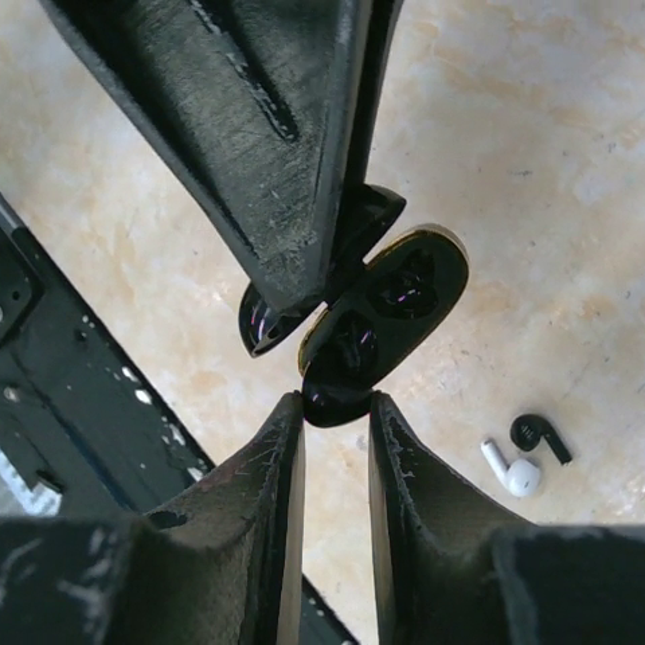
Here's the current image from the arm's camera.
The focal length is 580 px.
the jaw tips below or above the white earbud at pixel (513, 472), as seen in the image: above
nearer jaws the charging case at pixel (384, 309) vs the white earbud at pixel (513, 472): charging case
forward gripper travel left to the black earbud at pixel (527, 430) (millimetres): 56
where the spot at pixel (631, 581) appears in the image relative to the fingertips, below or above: below
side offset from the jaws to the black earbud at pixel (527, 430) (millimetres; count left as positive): -84
